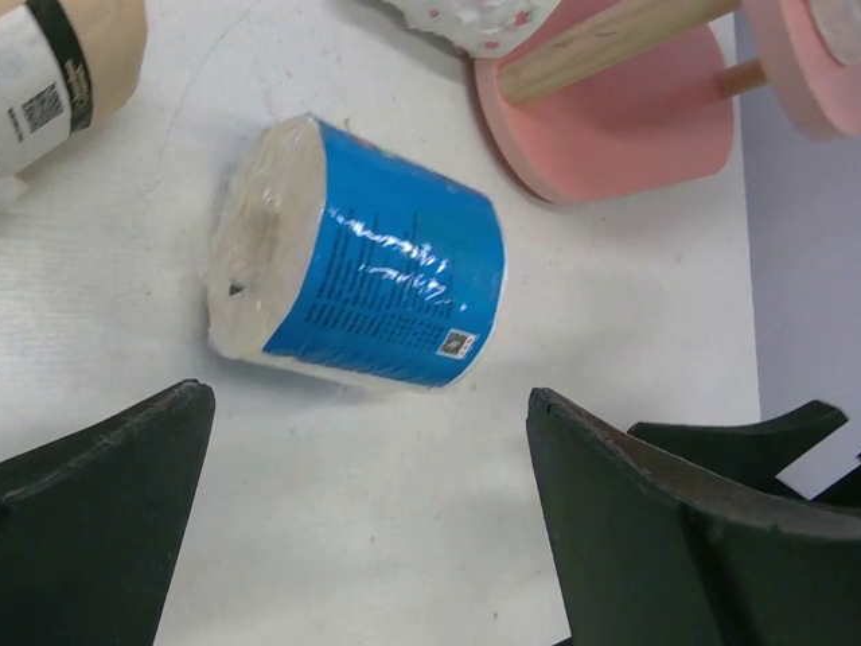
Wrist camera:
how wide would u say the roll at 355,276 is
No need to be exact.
135 mm
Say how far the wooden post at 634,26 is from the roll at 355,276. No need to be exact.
237 mm
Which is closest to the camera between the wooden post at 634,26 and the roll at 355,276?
the roll
